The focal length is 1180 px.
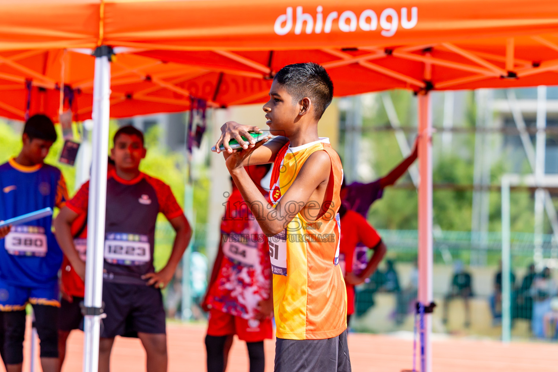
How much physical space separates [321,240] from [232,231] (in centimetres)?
365

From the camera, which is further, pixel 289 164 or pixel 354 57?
pixel 354 57

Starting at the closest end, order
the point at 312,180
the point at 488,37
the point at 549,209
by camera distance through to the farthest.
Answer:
the point at 312,180
the point at 488,37
the point at 549,209

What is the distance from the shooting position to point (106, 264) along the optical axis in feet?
24.3

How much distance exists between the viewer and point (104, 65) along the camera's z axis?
6.37m

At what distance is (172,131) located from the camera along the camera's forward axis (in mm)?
78059

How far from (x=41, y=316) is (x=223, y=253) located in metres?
1.44

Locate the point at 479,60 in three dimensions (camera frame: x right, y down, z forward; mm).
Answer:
(1368, -856, 8017)

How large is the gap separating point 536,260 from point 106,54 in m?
17.6

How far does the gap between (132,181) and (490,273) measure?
16.8 m

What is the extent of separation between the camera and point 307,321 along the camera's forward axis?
4297 millimetres

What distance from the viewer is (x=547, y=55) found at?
7.90 m

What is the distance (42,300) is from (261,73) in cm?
234

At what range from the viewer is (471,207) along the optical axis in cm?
5244

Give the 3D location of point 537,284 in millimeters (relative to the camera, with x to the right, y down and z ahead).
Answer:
(4628, 1753, 21065)

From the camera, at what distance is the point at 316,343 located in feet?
14.2

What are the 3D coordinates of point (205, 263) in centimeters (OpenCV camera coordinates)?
(-149, 157, 2380)

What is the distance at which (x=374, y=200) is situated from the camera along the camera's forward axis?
1005cm

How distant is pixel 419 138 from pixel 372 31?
11.6 ft

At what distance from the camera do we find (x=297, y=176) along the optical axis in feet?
13.3

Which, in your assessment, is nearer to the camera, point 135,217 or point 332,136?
point 135,217

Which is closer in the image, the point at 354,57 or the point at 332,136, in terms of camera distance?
the point at 354,57

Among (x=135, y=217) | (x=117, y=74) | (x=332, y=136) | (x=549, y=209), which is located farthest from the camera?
(x=549, y=209)
